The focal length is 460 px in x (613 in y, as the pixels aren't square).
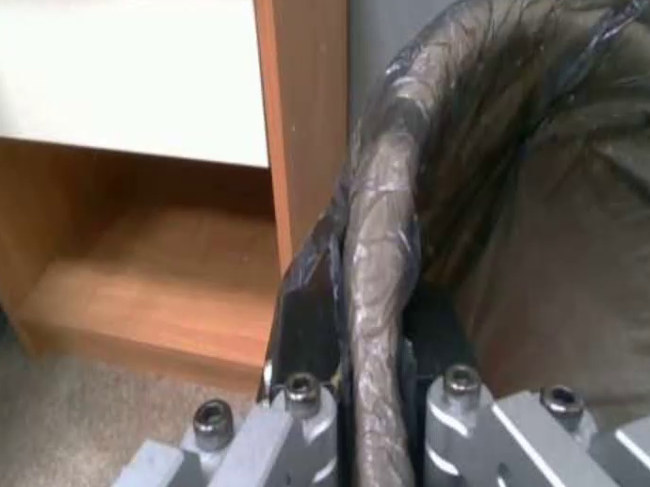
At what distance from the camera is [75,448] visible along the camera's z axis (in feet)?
1.605

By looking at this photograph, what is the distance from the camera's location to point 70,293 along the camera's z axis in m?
0.536

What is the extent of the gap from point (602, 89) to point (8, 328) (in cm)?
66.4

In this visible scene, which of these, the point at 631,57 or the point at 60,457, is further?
the point at 60,457

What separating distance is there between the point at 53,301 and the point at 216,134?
332 mm

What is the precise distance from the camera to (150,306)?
0.524 meters

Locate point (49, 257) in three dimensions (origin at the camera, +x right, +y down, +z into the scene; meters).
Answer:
(-0.341, 0.013, 0.558)

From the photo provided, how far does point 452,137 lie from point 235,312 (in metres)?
0.396

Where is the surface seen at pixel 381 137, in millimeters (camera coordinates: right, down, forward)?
(16, -22, 129)

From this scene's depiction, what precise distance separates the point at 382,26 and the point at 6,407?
0.572 metres

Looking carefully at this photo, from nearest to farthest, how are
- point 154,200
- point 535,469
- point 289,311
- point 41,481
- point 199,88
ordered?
point 535,469 < point 289,311 < point 199,88 < point 41,481 < point 154,200

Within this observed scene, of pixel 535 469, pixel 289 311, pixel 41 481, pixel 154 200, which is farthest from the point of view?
pixel 154 200

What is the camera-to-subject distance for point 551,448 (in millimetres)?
76

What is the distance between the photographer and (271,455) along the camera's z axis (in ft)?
0.262

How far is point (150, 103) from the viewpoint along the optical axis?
328mm

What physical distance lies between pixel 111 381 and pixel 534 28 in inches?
20.90

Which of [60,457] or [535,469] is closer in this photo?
[535,469]

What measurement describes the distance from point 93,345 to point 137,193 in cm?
18.3

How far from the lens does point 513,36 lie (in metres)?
0.154

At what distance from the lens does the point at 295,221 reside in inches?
15.00

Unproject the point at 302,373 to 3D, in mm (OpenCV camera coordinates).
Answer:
(-5, 22, 103)

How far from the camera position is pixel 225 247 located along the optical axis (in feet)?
1.897

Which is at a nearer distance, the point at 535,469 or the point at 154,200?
the point at 535,469
